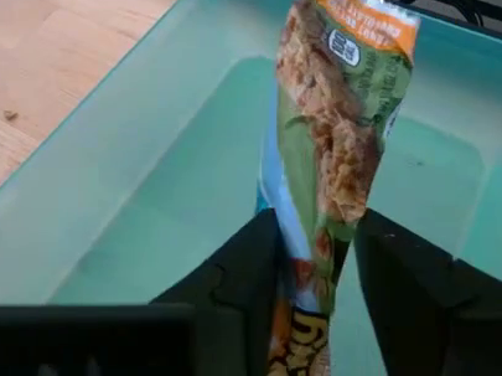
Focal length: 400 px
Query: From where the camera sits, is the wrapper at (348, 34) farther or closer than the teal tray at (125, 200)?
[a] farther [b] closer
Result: b
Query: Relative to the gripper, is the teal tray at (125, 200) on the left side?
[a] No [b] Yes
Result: b
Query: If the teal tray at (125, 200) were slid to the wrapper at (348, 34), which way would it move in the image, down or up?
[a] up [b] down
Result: a
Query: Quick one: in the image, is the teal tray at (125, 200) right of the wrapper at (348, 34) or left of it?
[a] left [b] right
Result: a
